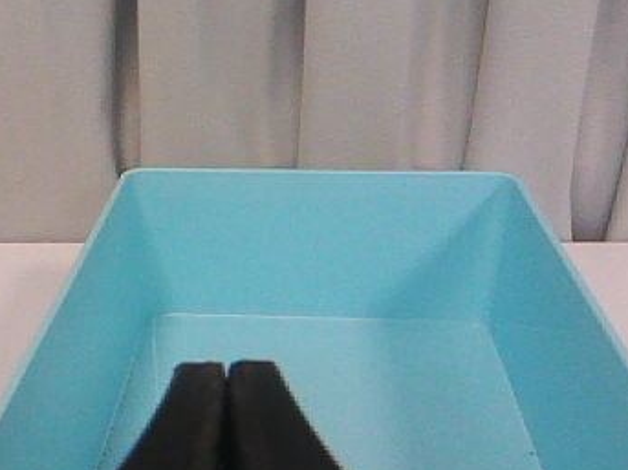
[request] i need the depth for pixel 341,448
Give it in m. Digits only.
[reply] 0.475
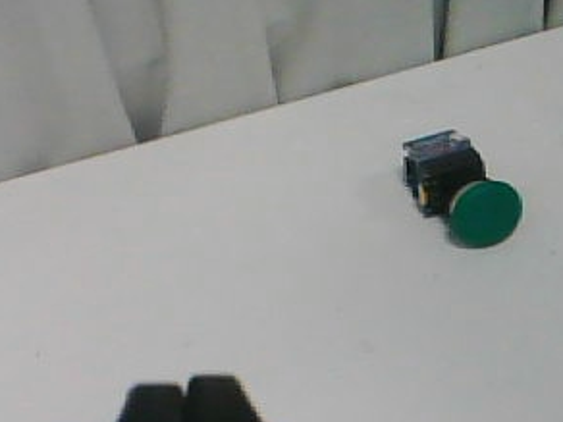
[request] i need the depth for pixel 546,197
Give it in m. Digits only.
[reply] 0.538
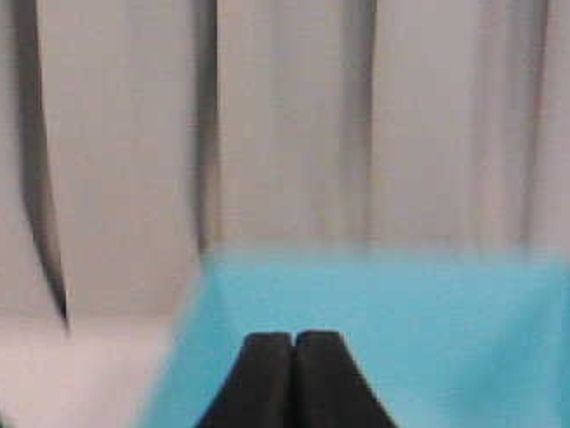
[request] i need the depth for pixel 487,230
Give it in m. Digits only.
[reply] 0.682
